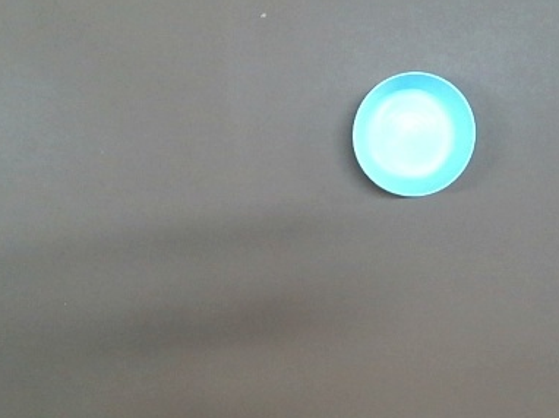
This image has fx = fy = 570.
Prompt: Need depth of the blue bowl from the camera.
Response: 23.2 inches.

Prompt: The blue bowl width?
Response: Probably around 4.9 inches.

